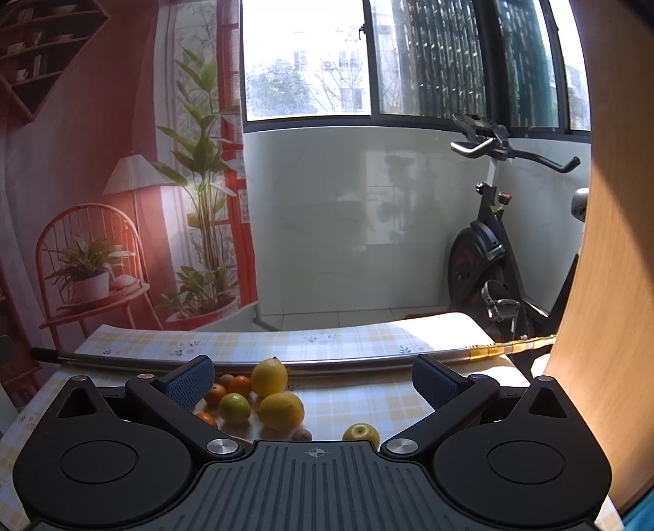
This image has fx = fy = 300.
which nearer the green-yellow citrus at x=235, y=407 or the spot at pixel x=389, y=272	green-yellow citrus at x=235, y=407
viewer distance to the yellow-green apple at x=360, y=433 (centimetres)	33.0
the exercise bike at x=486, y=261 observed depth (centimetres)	105.2
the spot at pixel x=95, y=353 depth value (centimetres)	54.6
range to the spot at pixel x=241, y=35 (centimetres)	100.6
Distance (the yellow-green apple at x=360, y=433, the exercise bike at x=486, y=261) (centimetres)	98.5
